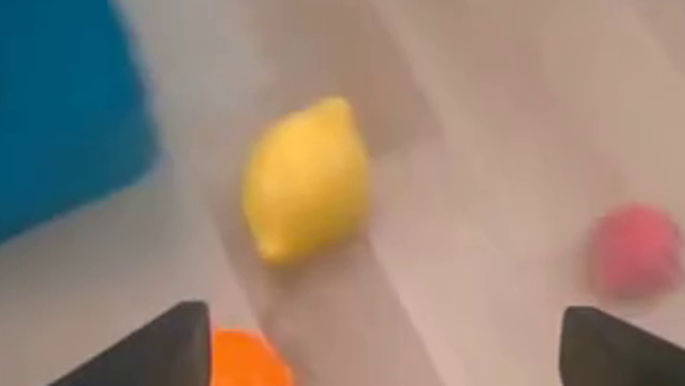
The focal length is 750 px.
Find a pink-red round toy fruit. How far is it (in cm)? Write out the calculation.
Position in the image: (638, 238)
Opposite edges: (635, 204), (635, 298)
Apparent span = 298 − 204 = 94 px
True span ≈ 3.3 cm
Distance from the camera = focal length × true span / apparent span = 750 × 3.3 / 94 = 26.3 cm
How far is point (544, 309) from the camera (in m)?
0.26
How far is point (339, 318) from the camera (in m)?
0.26
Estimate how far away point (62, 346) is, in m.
0.26
